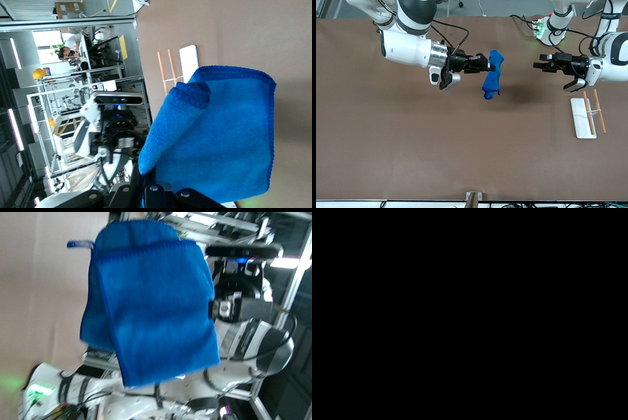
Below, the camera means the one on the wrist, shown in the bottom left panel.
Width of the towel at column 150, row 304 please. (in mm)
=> 133 millimetres
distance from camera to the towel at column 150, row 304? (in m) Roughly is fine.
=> 0.25 metres
